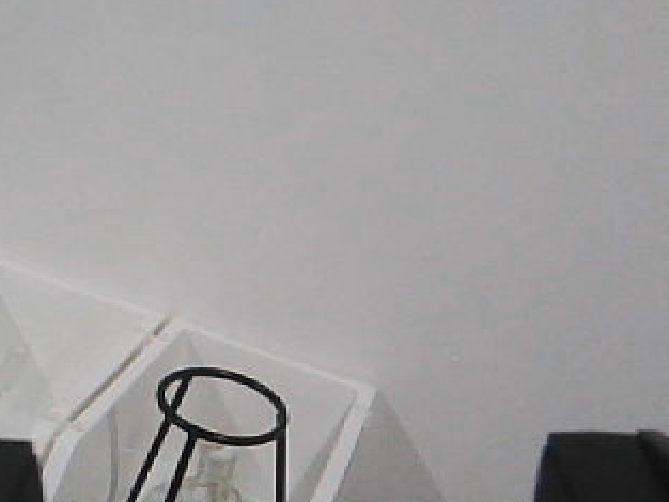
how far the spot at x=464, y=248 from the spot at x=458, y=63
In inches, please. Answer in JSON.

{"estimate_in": 4.8}

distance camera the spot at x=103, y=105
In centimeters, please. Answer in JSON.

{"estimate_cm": 72.1}

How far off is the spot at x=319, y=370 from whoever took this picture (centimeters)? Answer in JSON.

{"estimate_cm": 74.7}

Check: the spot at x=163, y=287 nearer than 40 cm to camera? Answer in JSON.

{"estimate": false}

